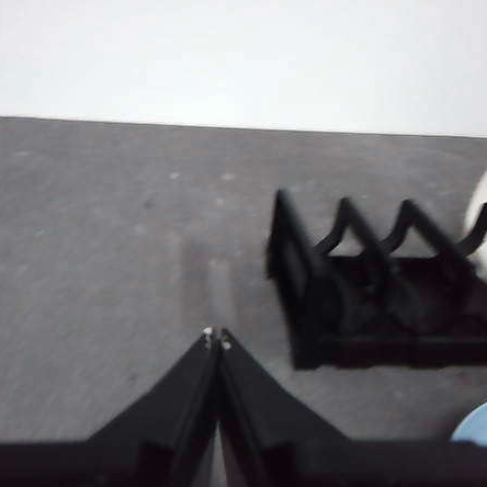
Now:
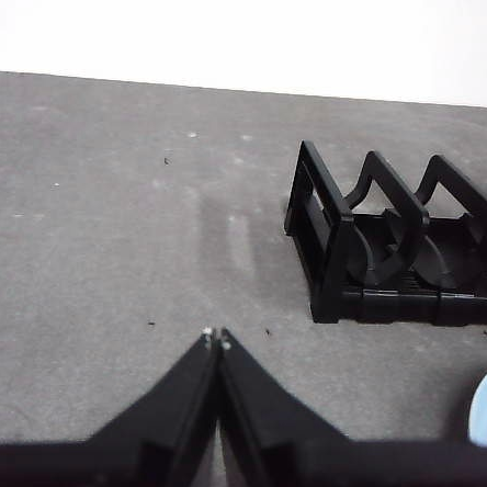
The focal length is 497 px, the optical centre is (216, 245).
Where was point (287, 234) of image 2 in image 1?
[268, 277]
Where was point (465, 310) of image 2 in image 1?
[441, 353]
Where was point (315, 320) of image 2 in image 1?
[295, 368]
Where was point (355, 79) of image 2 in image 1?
[333, 114]
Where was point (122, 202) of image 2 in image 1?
[105, 249]
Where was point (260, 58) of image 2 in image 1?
[240, 96]
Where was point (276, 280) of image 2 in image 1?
[257, 326]
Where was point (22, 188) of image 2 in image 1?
[6, 238]
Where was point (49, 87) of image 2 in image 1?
[34, 130]
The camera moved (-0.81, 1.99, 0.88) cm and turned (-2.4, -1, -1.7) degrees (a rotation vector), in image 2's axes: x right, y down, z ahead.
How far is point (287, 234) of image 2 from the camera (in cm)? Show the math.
Same point in image 1: (268, 277)
Lens distortion: small
With the camera's turn undone = (268, 277) rotated by (2.4, 1, 1.7) degrees = (276, 258)
Disparity in y = 258 - 234 = 24 px
Pixels from centre = 258 - 245 = 13 px
Depth = (focal length × move down - pixels from centre × move ahead) / disparity = (497 × 1.99 - 13 × 0.88) / 24 = (989.03 - 11.44) / 24 = 977.59 / 24 = 40.7 cm
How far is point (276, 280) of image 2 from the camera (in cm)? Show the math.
Same point in image 1: (257, 326)
Lens distortion: small
With the camera's turn undone = (257, 326) rotated by (2.4, 1, 1.7) degrees = (263, 306)
Disparity in y = 306 - 280 = 26 px
Pixels from centre = 306 - 245 = 61 px
Depth = (focal length × move down - pixels from centre × move ahead) / disparity = (497 × 1.99 - 61 × 0.88) / 26 = (989.03 - 53.68) / 26 = 935.35 / 26 = 36.0 cm
